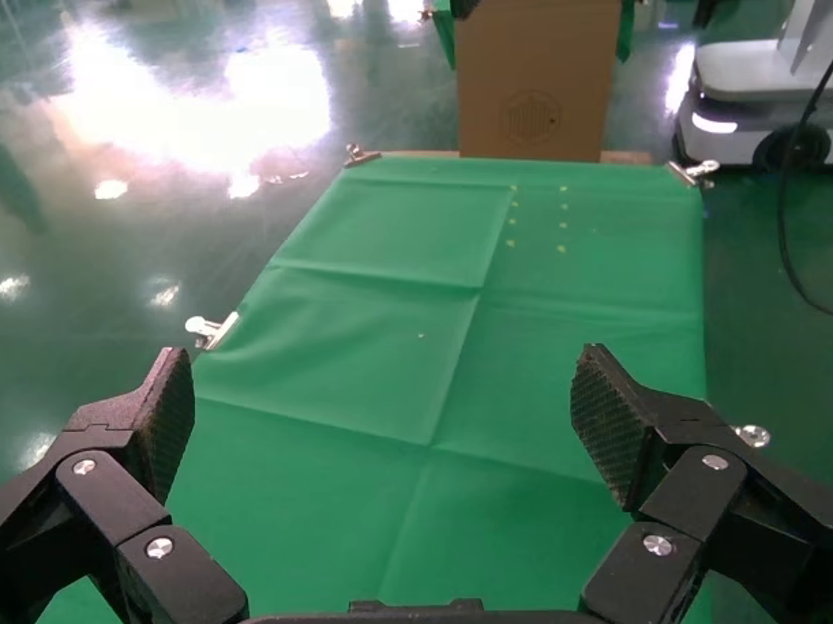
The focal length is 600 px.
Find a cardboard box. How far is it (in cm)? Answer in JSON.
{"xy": [532, 44], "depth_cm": 143.0}
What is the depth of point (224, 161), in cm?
259.2
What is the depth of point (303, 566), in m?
0.54
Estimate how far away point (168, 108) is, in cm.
306.5
